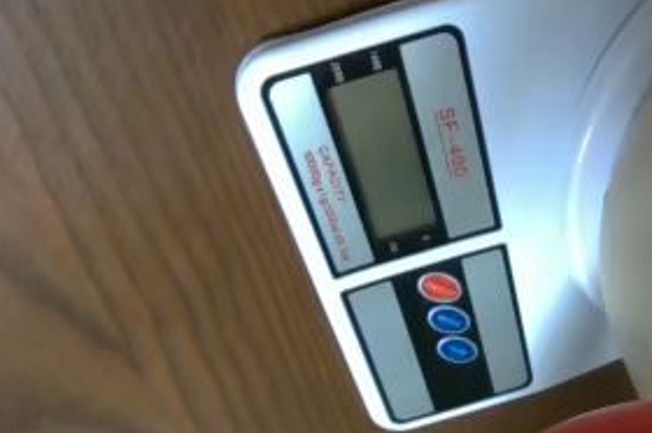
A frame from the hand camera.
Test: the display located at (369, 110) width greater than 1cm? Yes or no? yes
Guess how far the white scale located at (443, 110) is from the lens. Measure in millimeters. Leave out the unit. 213
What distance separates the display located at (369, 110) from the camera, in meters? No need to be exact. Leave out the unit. 0.21
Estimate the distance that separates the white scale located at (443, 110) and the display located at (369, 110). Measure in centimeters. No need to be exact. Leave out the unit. 2
